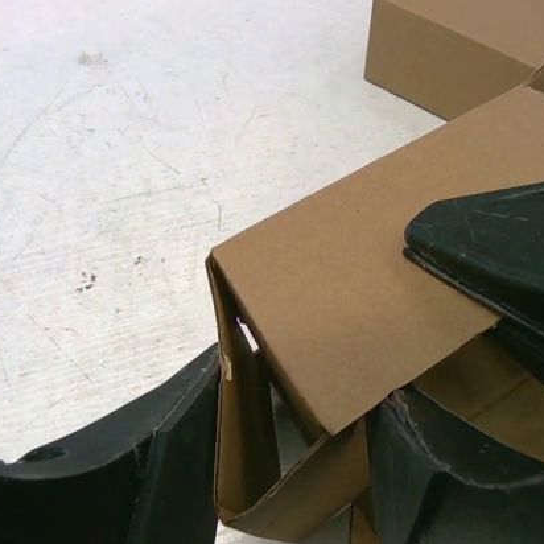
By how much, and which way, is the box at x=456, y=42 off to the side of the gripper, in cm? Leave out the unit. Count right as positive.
+8
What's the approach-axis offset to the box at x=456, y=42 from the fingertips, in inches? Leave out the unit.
8
